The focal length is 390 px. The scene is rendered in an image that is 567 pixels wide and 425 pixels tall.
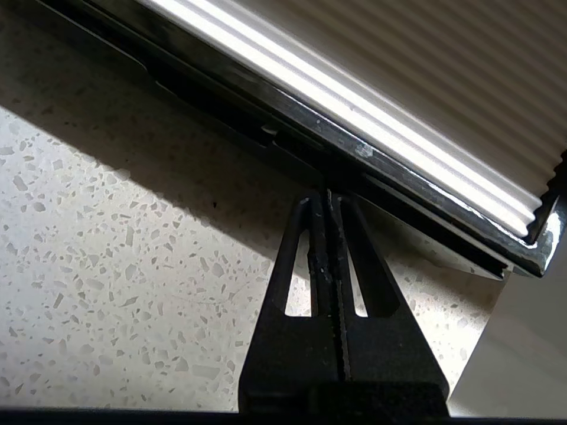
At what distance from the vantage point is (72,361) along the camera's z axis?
15.7 centimetres

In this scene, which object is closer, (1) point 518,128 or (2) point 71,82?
(1) point 518,128

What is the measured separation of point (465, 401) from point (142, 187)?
314 mm

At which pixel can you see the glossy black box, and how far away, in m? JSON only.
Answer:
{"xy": [414, 195], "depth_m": 0.101}

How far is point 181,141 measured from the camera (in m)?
0.167

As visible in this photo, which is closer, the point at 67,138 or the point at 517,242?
the point at 517,242

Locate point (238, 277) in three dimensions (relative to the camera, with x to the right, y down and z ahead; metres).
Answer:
(-0.019, 0.028, 0.168)

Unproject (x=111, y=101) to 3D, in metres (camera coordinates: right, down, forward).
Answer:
(-0.072, -0.047, 0.164)

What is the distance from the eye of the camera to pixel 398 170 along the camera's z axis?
100 mm

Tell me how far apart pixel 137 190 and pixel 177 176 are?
0.70 inches

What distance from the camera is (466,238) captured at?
107 mm

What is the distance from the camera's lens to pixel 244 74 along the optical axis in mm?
96

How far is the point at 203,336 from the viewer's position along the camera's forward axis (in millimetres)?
164

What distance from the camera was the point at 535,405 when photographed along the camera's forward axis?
327 millimetres

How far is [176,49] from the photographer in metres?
0.096

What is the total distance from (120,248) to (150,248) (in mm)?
12

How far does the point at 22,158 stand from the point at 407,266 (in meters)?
0.172
